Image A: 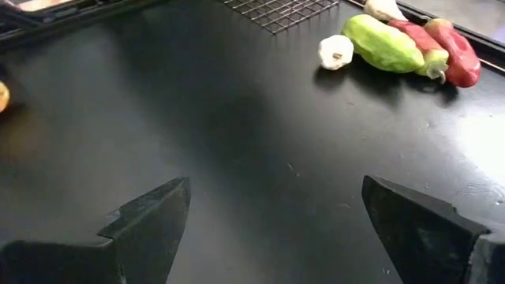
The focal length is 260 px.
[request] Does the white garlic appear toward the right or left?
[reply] right
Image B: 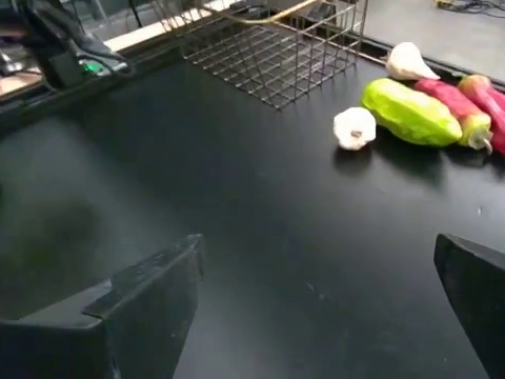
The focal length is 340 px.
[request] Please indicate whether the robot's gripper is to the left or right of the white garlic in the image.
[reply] left
